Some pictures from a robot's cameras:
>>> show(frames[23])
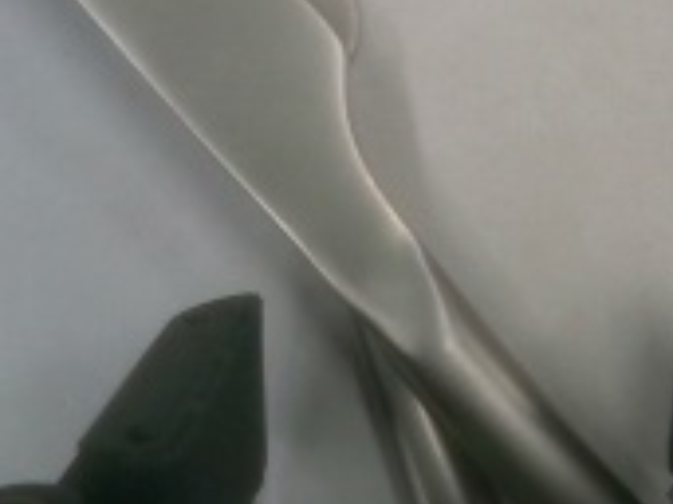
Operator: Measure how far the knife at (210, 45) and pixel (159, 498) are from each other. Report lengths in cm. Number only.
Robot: 5.8
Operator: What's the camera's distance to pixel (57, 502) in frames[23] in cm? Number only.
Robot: 6.4
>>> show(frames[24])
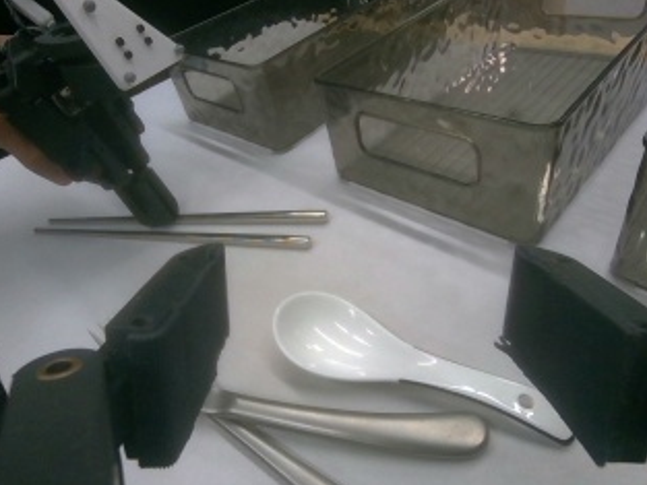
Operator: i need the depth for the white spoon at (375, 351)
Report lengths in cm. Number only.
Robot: 20.7
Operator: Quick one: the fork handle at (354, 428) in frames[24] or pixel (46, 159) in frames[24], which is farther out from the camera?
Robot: pixel (46, 159) in frames[24]
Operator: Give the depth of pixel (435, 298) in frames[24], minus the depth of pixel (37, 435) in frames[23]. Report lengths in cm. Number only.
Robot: 11.8
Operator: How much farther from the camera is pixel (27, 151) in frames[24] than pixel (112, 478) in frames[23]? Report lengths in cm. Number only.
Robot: 20.5
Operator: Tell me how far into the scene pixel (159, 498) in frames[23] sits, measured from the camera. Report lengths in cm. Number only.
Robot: 6.6
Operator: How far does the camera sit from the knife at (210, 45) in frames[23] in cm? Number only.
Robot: 10.5
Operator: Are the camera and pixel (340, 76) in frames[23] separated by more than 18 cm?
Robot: nope
